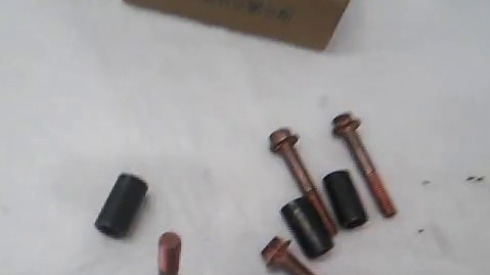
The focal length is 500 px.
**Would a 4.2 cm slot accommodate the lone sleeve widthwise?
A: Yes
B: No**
A

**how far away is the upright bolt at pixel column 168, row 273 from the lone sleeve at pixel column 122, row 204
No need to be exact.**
6 cm

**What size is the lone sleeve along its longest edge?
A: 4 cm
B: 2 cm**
A

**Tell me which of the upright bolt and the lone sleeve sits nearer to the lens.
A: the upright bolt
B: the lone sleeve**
A

